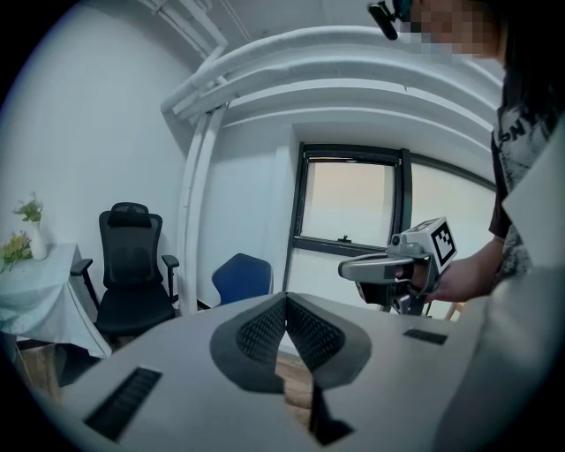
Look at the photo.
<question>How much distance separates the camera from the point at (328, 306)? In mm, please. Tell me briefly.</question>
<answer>Roughly 81 millimetres.</answer>
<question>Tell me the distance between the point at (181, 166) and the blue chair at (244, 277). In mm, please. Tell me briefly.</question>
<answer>I'd say 1352 millimetres.</answer>
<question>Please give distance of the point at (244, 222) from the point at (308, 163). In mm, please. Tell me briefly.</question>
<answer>Roughly 782 millimetres in a straight line.</answer>
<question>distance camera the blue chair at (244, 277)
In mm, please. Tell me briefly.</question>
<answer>Around 758 millimetres.</answer>
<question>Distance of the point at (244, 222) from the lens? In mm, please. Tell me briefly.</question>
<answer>It's roughly 1016 millimetres from the lens.</answer>
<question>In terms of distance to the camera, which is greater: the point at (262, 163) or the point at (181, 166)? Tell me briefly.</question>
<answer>The more distant is the point at (181, 166).</answer>
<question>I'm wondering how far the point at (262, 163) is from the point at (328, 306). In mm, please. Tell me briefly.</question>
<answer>About 1048 millimetres, straight-line.</answer>
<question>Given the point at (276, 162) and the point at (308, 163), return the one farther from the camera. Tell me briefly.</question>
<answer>That would be the point at (308, 163).</answer>
